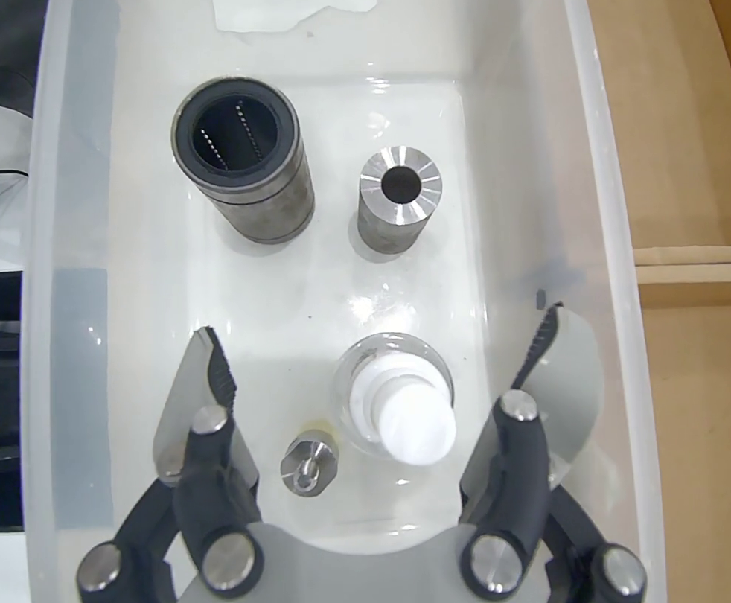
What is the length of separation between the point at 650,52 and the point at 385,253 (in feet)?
0.801

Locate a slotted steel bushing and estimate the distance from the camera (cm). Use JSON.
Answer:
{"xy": [396, 200], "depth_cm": 17.3}

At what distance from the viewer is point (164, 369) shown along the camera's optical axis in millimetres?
198

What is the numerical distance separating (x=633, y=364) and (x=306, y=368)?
0.155 meters

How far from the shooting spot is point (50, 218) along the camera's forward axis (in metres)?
0.111

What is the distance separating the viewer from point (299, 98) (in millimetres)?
223

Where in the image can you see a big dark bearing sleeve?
(243, 161)

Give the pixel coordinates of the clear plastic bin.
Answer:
(589,125)

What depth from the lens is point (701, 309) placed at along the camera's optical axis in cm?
20.8

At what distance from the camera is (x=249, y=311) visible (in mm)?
205

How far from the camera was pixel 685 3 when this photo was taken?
0.240 meters

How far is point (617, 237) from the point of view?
116 millimetres

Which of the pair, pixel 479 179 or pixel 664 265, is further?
pixel 479 179

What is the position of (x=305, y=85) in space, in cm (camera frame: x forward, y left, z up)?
(22.3, 3.8, 13.4)

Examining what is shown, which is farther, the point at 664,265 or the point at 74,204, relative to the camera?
the point at 664,265

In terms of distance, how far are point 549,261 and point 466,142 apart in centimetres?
11.0

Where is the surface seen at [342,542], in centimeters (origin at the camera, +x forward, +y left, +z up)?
(19.0, 1.4, -13.5)

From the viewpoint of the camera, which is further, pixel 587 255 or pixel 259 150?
pixel 259 150

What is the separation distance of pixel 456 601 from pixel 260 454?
0.548ft

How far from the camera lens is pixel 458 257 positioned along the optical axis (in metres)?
0.213
